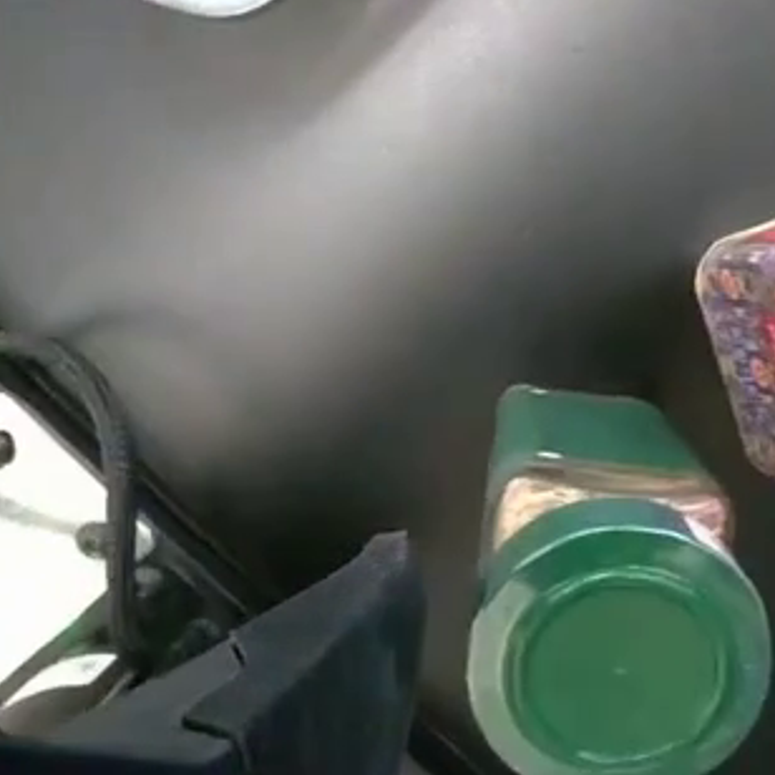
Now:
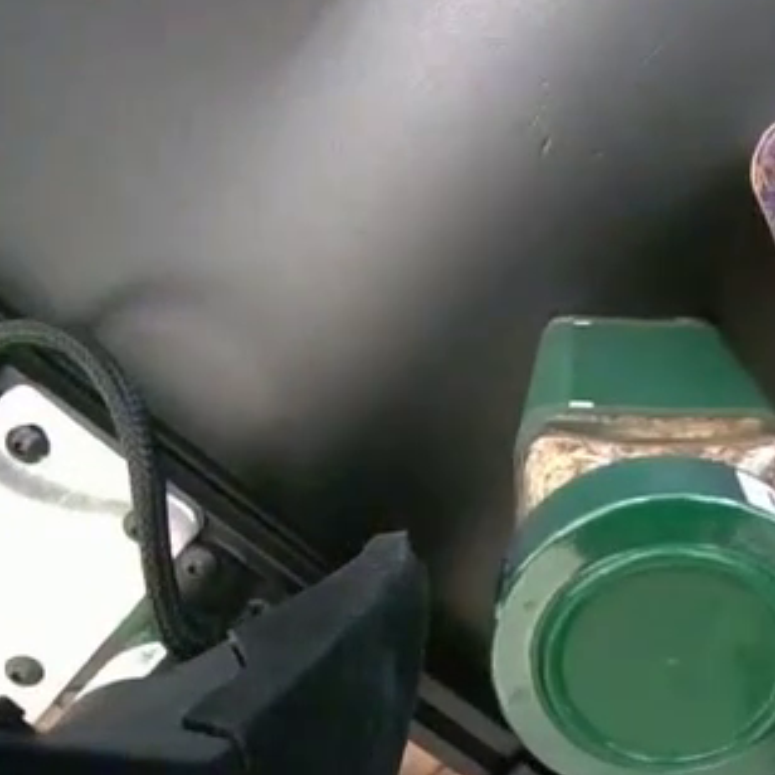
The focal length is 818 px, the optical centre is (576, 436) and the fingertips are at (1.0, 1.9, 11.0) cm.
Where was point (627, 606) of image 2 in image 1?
[590, 618]
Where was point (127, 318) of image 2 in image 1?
[102, 341]
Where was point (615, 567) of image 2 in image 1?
[582, 584]
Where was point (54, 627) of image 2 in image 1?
out of view
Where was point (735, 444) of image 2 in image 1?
[679, 498]
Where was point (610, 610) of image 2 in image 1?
[575, 621]
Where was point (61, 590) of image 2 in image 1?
out of view
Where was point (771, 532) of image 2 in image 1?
[712, 564]
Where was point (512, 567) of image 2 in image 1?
[491, 582]
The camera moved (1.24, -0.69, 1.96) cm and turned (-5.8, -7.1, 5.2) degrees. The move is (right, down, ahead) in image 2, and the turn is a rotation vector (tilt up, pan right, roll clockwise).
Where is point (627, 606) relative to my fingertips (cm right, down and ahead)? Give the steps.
Match in image 1: (590, 618)
Lens distortion: small
Corrected for the turn = (590, 618) rotated by (5.8, 7.1, -5.2) degrees = (704, 528)
Parallax in y = 528 − 606 = -78 px
Pixels from centre = 528 − 436 = 92 px
Depth = (focal length × move down − pixels from centre × move ahead) / parallax = (818 × (-0.69) − 92 × 1.96) / (-78) = (-564.42 − 180.32) / (-78) = -744.74 / (-78) = 9.5 cm
Right of the camera = (x − centre x) × depth / focal length = (627 − 576) × 9.5 / 818 = 0.6 cm
Down from the camera = (y − centre y) × depth / focal length = (606 − 436) × 9.5 / 818 = 2.0 cm
Offset = (right, down, depth) − fingertips = (0.6, 2.0, 9.5) − (1.0, 1.9, 11.0) = (-0.4, 0.1, -1.5) cm
If I closed now, would that point be between the fingertips? yes
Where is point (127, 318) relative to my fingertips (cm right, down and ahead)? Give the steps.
Match in image 1: (102, 341)
Lens distortion: small
Corrected for the turn = (102, 341) rotated by (5.8, 7.1, -5.2) degrees = (214, 302)
Parallax in x = 214 − 127 = 87 px
Pixels from centre = 214 − 576 = -362 px
Depth = (focal length × move right − pixels from centre × move ahead) / parallax = (818 × 1.24 − (-362) × 1.96) / 87 = (1014.32 − (-709.52)) / 87 = 1723.84 / 87 = 19.8 cm
Right of the camera = (x − centre x) × depth / focal length = (127 − 576) × 19.8 / 818 = -10.9 cm
Down from the camera = (y − centre y) × depth / focal length = (318 − 436) × 19.8 / 818 = -2.9 cm
Offset = (right, down, depth) − fingertips = (-10.9, -2.9, 19.8) − (1.0, 1.9, 11.0) = (-11.9, -4.8, 8.8) cm
If I closed now, would that point be between the fingertips? no
